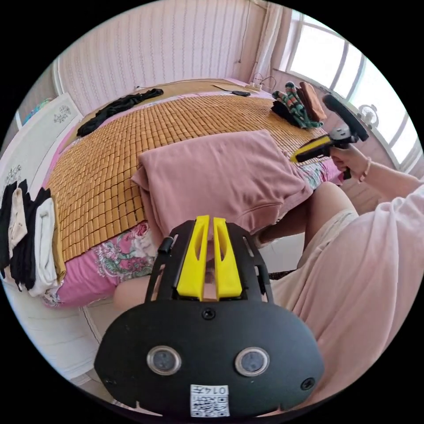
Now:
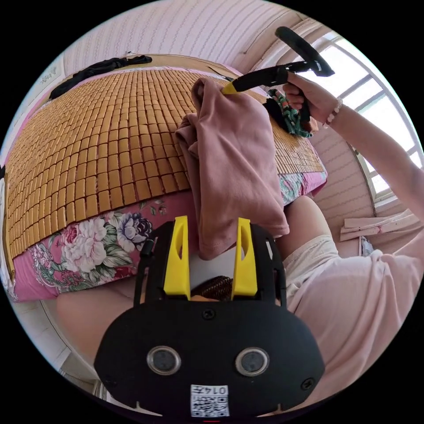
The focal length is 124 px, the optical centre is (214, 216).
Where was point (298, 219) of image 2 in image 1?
[322, 201]
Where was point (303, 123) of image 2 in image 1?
[310, 114]
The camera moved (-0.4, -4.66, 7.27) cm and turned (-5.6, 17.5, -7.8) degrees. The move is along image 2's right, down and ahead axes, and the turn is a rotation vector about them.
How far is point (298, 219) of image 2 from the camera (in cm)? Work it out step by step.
In image 1: (322, 201)
Lens distortion: too large to triangulate
Depth: about 30.7 cm
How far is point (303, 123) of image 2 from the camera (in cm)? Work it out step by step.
In image 1: (310, 114)
Lens distortion: too large to triangulate
Depth: about 41.6 cm
